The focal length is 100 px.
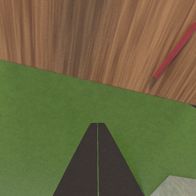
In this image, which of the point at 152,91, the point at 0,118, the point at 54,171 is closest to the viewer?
the point at 152,91

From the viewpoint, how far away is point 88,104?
1008 millimetres

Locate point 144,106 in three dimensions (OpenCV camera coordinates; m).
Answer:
(0.483, 0.085, 1.018)

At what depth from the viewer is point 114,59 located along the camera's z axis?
13.4 cm

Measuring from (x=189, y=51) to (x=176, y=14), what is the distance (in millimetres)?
48

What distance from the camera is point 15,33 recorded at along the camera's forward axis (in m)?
0.122

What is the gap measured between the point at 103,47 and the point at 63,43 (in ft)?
0.170

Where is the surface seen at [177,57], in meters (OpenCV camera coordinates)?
(0.108, -0.054, 0.133)

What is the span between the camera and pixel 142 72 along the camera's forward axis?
0.464 ft

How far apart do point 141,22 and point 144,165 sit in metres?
1.806

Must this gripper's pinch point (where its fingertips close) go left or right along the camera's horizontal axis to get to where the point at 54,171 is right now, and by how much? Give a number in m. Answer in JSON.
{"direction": "left", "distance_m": 0.661}

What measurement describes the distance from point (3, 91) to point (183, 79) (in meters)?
1.321

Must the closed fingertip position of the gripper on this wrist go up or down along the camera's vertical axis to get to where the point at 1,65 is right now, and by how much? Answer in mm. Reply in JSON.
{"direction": "up", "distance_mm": 309}

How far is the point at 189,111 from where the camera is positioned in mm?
1044

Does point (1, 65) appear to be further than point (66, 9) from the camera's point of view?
Yes

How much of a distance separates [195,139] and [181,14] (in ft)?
5.497

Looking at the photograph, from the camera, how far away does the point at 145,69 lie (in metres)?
0.140

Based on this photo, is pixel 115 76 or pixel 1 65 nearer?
pixel 115 76

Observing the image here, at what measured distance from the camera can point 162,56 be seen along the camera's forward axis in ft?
0.434

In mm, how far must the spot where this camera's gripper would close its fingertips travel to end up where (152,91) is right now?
102

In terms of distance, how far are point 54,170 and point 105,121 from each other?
3.870 feet

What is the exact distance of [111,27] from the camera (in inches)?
4.68

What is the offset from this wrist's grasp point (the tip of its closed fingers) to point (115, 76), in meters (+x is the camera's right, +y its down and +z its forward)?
(0.025, -0.064, 0.027)

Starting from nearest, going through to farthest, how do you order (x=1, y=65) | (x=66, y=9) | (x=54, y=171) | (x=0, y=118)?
(x=66, y=9), (x=1, y=65), (x=0, y=118), (x=54, y=171)

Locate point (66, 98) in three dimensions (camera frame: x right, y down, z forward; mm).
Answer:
(-312, -2, 979)

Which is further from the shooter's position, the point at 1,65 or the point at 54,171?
the point at 54,171

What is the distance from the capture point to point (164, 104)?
1.007m
